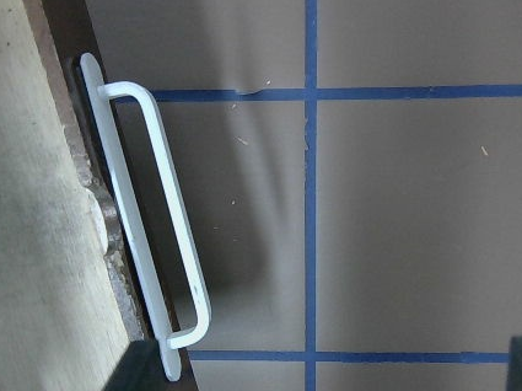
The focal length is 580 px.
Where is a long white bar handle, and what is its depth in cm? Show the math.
Pixel: (101, 94)
Edge pixels: (118, 83), (187, 344)
Apparent span = sqrt((187 - 118)^2 + (344 - 83)^2) = 270 px
Physical span: about 16.3 cm
Depth = focal length * physical span / apparent span = 580 * 16.3 / 270 = 35.0 cm
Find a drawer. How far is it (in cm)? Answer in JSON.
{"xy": [16, 303], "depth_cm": 40.1}
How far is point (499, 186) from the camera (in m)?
0.484
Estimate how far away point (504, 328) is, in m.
0.513
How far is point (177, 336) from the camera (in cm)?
35.7
